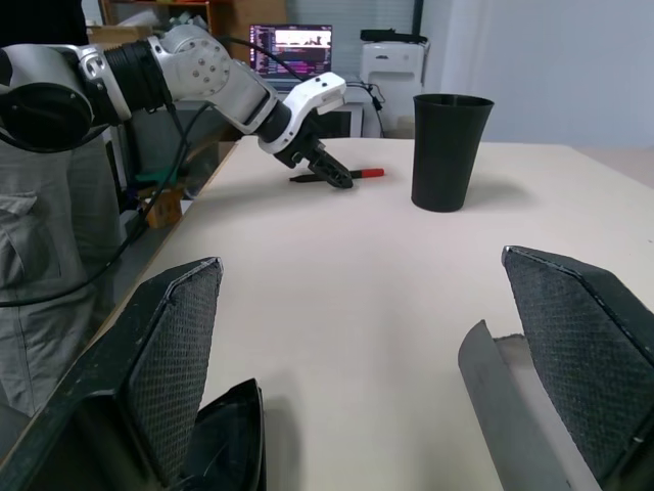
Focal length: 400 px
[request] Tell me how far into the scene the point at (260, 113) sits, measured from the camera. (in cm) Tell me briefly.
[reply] 42.2 centimetres from the camera.
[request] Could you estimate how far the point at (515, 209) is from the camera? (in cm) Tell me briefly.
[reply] The point at (515, 209) sits about 45.4 centimetres away.
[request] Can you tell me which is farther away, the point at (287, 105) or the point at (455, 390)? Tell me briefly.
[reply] The point at (287, 105).
